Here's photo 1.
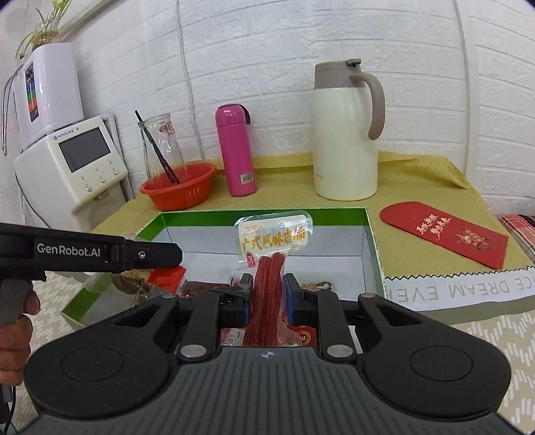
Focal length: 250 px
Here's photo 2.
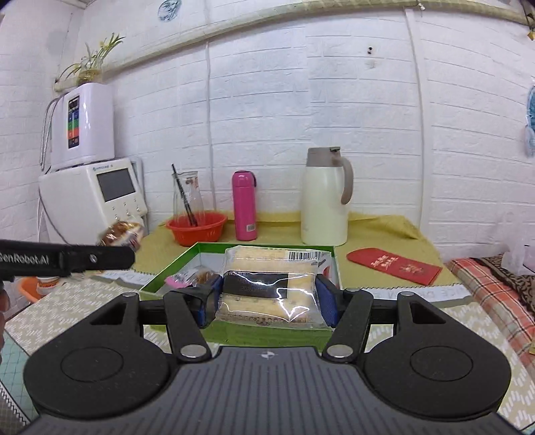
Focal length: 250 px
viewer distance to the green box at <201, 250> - 20.5 inches
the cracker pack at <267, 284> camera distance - 5.3 inches
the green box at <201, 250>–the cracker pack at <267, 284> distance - 16.3 inches
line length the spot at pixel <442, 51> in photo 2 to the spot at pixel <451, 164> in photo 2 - 15.5 inches
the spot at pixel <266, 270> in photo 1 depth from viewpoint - 6.1 inches
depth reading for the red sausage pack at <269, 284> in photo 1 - 5.8 inches
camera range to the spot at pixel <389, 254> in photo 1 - 11.9 inches
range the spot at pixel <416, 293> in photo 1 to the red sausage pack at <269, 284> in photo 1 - 7.4 inches
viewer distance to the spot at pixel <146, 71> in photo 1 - 21.7 inches
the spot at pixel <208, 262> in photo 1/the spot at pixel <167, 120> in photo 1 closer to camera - the spot at pixel <208, 262> in photo 1
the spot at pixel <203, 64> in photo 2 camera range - 28.3 inches
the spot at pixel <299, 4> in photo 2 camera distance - 22.3 inches
